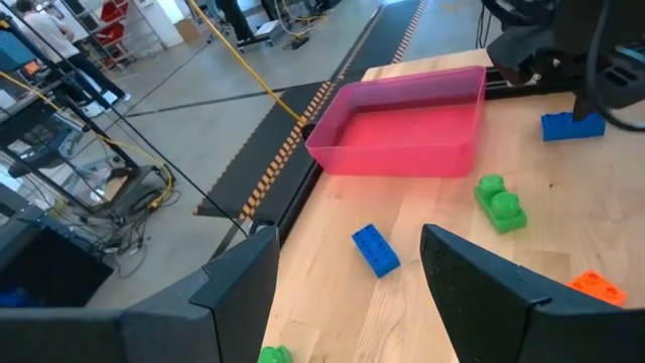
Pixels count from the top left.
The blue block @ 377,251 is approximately 3.0 centimetres in width.
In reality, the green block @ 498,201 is 3.7 centimetres wide.
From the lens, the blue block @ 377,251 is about 39.1 centimetres away.
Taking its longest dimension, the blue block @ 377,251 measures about 6.3 centimetres.
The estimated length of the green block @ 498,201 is 6.6 centimetres.
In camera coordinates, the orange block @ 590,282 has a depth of 28.0 centimetres.
